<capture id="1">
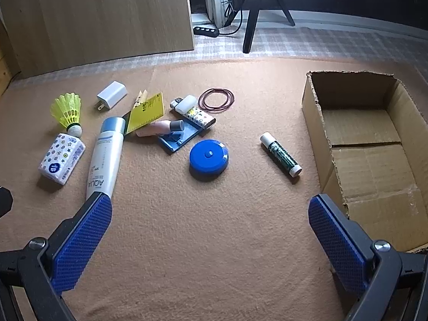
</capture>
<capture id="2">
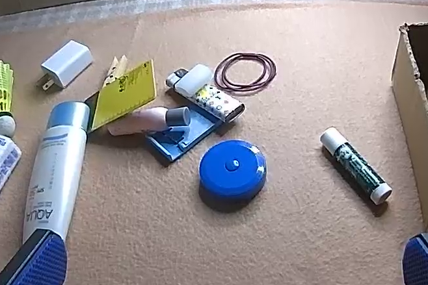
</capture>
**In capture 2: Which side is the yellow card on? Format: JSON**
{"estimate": "left"}

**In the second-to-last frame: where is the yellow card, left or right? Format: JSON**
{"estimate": "left"}

